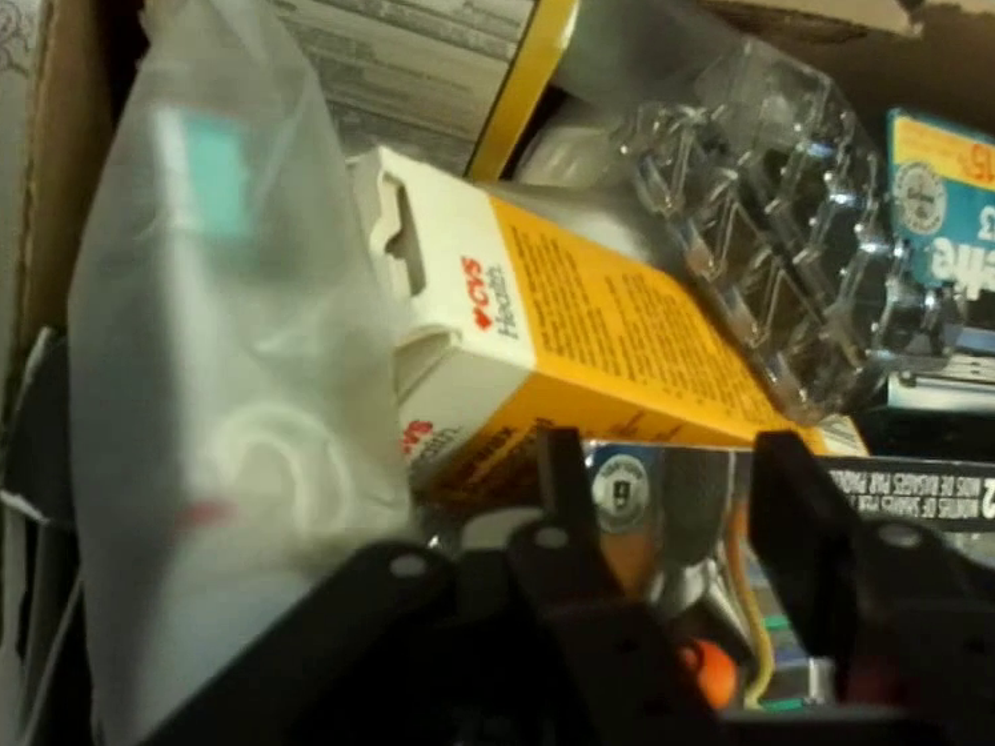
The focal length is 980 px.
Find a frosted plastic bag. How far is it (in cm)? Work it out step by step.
Pixel: (236, 416)
Edges: (71, 340), (385, 310)
Size in the image = sqrt((385 - 71)^2 + (340 - 310)^2) = 315 px
Actual size: about 4.0 cm
Depth = focal length * actual size / size in the image = 980 * 4.0 / 315 = 12.4 cm
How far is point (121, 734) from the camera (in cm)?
11.6
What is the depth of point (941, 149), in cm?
26.7
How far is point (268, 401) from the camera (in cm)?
11.9
